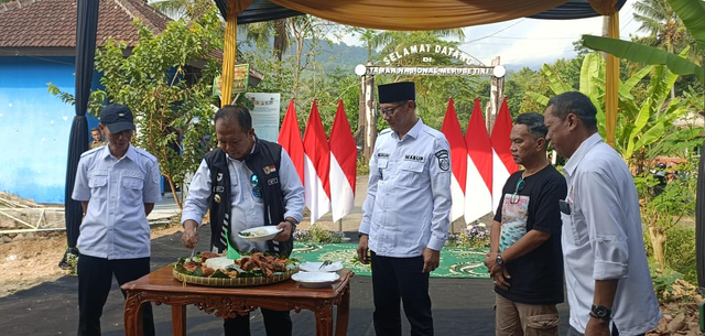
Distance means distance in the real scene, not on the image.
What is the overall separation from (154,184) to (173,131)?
25.2ft

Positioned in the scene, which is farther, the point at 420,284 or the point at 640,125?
the point at 640,125

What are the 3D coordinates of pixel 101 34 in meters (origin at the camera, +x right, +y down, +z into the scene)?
(-5.50, -2.93, 14.04)

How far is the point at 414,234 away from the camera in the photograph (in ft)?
12.7

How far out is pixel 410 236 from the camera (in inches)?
152

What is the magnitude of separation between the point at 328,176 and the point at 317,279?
20.6 feet

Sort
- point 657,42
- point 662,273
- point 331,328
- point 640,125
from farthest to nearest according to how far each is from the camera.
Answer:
point 657,42 → point 640,125 → point 662,273 → point 331,328

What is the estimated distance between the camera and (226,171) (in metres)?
3.64

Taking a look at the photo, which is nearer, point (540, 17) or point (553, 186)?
point (553, 186)

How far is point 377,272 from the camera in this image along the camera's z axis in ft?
13.2

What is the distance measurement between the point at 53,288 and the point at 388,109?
4330 mm

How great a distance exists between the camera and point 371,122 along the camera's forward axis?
21.1 meters

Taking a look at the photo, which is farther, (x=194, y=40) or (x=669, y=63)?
(x=194, y=40)

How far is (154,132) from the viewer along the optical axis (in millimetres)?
11055

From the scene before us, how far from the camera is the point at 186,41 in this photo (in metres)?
10.8

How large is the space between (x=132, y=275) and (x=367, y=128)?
17.3 metres

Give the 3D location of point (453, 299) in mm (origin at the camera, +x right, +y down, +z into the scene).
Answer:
(978, 1272, 6203)

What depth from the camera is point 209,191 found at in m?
3.75

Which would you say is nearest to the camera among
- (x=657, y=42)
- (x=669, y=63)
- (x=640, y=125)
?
(x=669, y=63)

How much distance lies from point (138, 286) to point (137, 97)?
8250 millimetres

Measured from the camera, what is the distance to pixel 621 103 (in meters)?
8.24

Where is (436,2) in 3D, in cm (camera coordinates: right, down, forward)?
(88, -172, 666)

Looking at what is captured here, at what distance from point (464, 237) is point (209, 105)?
4.99m
